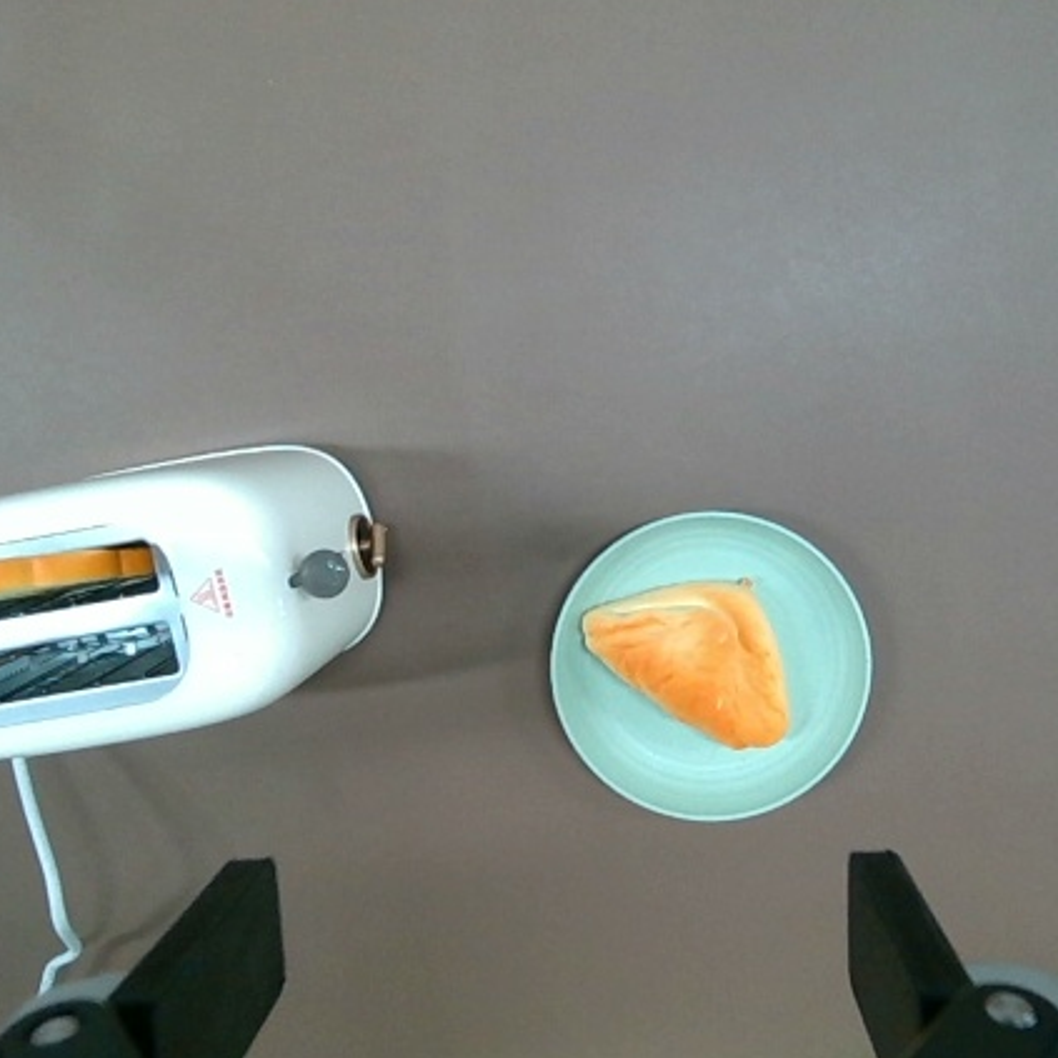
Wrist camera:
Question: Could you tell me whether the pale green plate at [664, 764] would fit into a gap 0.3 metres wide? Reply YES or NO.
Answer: YES.

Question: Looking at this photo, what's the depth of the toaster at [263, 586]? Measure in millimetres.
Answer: 464 millimetres.

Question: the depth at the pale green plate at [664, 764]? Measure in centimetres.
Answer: 62.6 centimetres.

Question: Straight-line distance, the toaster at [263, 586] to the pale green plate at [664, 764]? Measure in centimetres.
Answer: 28.6 centimetres.

